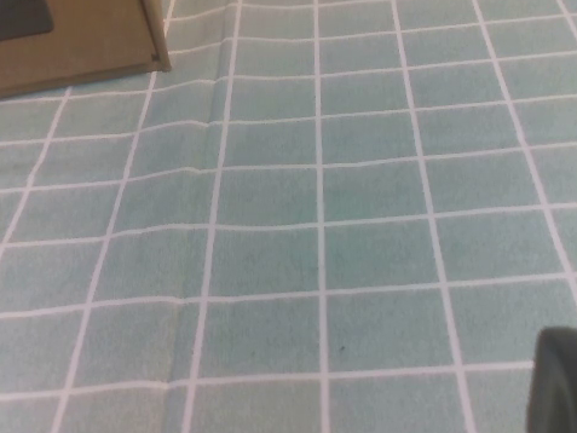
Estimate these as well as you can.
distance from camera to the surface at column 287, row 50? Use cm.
41.8 cm
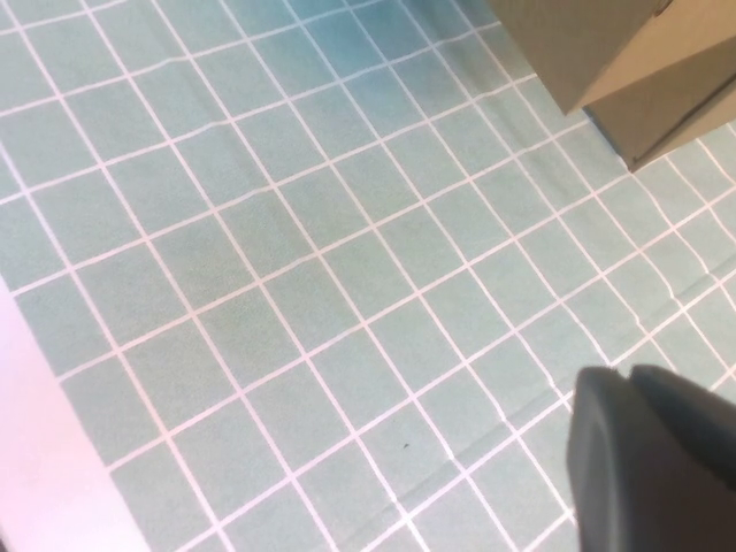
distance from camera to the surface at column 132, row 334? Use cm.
33.9 cm
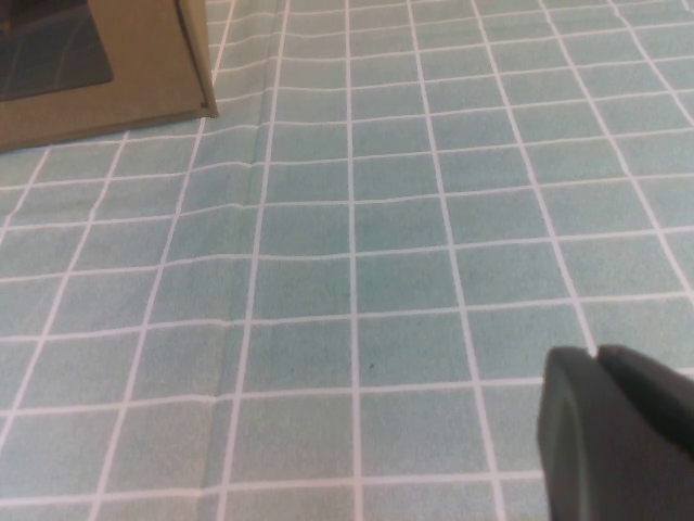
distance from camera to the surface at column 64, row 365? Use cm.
28.4 cm
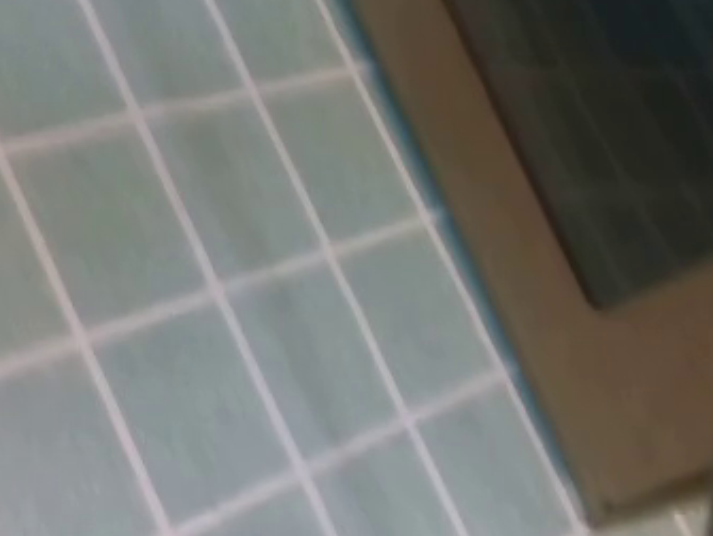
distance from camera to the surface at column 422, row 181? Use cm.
36.6 cm
